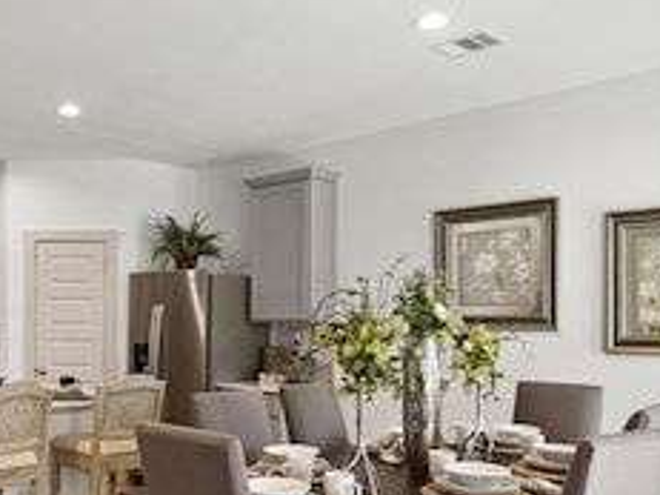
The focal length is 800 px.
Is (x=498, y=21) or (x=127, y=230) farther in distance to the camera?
(x=127, y=230)

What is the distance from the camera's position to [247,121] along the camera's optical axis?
17.1 feet

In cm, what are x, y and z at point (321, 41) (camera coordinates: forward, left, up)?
(381, 7, 94)

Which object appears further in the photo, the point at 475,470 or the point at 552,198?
the point at 552,198

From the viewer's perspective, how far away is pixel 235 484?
2018 mm

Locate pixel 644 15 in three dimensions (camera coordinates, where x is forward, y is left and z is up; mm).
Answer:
(3702, -1266, 947)

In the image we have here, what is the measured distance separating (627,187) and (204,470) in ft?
10.5

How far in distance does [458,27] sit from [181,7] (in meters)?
1.23

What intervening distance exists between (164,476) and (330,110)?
322cm

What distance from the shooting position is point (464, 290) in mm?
5057

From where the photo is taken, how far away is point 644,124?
14.7ft

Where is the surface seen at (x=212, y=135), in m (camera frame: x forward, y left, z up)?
(5.59, 0.85, 0.77)

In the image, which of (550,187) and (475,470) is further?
(550,187)

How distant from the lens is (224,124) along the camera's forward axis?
208 inches

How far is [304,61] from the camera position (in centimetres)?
409

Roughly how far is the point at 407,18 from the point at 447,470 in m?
1.92

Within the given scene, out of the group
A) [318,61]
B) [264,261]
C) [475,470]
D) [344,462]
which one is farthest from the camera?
[264,261]

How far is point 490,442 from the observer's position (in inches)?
136

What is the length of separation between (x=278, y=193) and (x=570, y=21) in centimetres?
259

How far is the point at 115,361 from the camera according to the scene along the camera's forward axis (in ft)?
20.6

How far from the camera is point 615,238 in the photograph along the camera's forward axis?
177 inches

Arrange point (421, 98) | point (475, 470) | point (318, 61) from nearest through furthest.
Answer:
point (475, 470) → point (318, 61) → point (421, 98)

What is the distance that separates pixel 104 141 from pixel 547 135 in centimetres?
296
